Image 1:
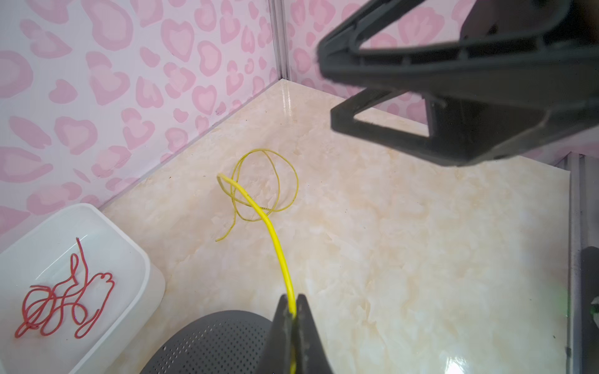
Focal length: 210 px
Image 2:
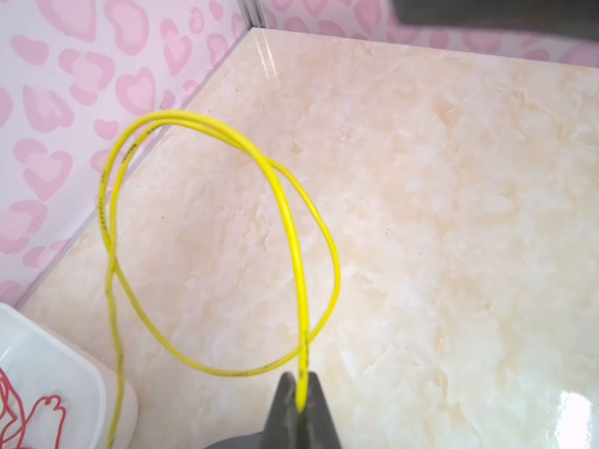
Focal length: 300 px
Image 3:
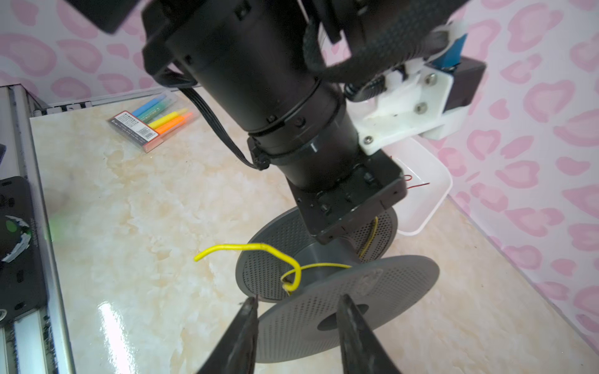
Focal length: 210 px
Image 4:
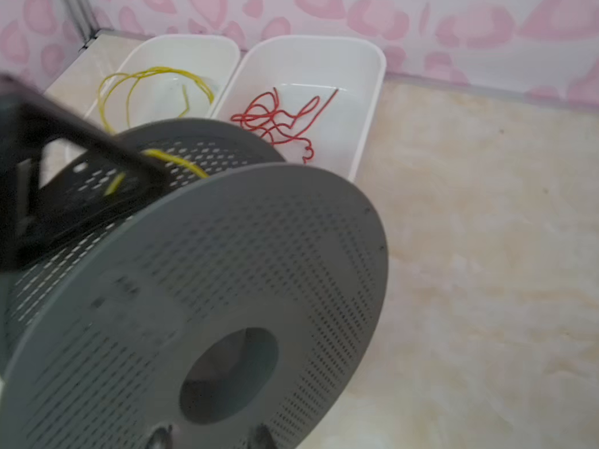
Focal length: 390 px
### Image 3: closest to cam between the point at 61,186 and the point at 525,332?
Looking at the point at 61,186 and the point at 525,332, the camera sits closer to the point at 61,186.

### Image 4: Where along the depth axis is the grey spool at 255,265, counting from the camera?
Looking through the camera, the grey spool at 255,265 is about 15.5 centimetres away.

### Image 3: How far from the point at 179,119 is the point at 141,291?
Taking depth into account, the point at 141,291 and the point at 179,119 are 30.8 centimetres apart.

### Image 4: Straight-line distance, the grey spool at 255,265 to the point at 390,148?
Going straight from the grey spool at 255,265 to the point at 390,148 covers 35.7 centimetres.

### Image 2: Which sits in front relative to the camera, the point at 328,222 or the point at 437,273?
The nearer to the camera, of the point at 328,222 and the point at 437,273, is the point at 437,273.

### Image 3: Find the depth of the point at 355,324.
The point at 355,324 sits 7.4 centimetres from the camera.

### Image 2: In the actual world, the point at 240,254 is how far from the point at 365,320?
Measured point to point, the point at 240,254 and the point at 365,320 are 16.6 centimetres apart.

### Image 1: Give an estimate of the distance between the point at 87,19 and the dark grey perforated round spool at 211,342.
The Euclidean distance from the point at 87,19 to the dark grey perforated round spool at 211,342 measures 49.4 centimetres.

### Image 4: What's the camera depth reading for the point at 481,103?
Along the camera's viewing axis, the point at 481,103 is 51.2 centimetres out.

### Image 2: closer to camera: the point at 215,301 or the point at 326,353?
In the depth comparison of the point at 215,301 and the point at 326,353, the closer one is the point at 326,353.

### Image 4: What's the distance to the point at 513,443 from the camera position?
The distance between the lens and the point at 513,443 is 32.3 centimetres.

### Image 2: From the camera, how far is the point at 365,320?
From the look of it, the point at 365,320 is 31.4 centimetres from the camera.

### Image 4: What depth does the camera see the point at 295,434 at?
The camera's distance to the point at 295,434 comes out to 23.7 centimetres.

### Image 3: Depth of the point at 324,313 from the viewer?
Measured from the camera, the point at 324,313 is 17.6 centimetres away.

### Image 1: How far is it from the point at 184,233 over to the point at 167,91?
The distance of the point at 184,233 from the point at 167,91 is about 30.9 centimetres.

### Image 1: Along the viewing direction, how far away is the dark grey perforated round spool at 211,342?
In camera coordinates, the dark grey perforated round spool at 211,342 has a depth of 22.5 centimetres.

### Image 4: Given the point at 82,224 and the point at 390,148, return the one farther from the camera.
Of the two, the point at 82,224 and the point at 390,148, the farther is the point at 390,148.

